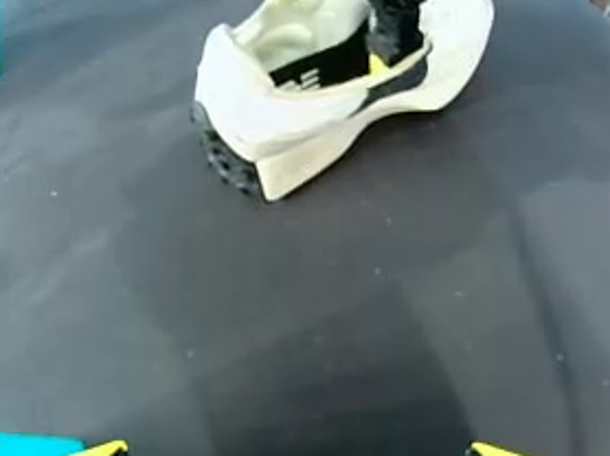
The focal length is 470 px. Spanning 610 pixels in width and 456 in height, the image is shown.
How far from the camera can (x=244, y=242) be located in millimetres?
322

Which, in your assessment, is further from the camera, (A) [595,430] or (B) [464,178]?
(B) [464,178]

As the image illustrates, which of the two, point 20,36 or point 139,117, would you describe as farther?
point 20,36

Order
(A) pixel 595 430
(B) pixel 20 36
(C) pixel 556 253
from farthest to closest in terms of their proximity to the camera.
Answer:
(B) pixel 20 36, (C) pixel 556 253, (A) pixel 595 430

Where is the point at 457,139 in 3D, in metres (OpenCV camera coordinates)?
(0.120, -0.072, 0.349)

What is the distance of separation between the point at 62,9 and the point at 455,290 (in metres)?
0.536

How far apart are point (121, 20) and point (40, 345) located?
0.346 meters

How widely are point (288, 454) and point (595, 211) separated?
0.292 m

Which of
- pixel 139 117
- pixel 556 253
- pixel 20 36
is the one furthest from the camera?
pixel 20 36

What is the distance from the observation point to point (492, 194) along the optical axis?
327 millimetres

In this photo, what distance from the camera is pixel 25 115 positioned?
1.304 ft

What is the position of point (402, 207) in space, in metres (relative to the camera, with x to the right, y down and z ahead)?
(0.069, -0.015, 0.326)

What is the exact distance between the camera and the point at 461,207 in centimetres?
32.3

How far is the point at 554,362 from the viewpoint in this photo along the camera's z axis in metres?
0.272

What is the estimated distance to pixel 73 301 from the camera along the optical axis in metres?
0.310

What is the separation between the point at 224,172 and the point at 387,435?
0.213 metres

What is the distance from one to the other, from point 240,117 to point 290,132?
34 millimetres

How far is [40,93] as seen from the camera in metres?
0.409

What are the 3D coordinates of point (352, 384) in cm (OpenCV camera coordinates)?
(3.0, 9.7, 27.6)

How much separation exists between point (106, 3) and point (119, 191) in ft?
0.911

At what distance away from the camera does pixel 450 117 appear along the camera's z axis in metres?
0.359

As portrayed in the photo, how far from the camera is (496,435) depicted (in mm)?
255

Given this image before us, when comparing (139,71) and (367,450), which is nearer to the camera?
(367,450)
